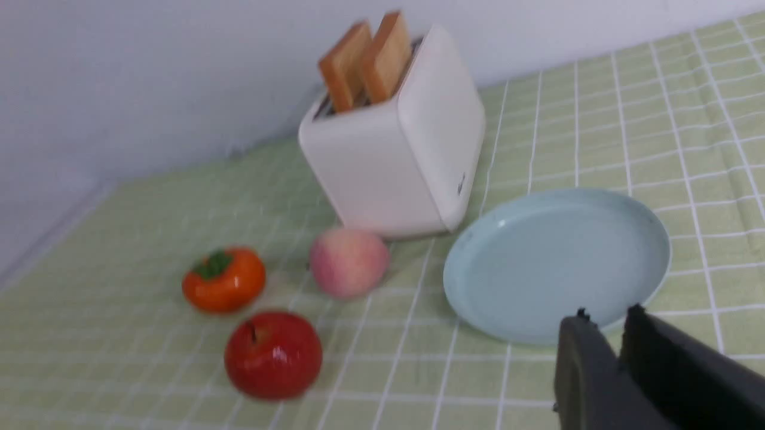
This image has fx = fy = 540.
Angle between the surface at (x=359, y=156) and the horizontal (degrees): 89°
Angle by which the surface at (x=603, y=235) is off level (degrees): 2°
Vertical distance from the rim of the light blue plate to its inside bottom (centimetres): 1.5 cm
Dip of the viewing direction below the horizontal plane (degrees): 31°
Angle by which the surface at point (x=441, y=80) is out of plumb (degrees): 3°
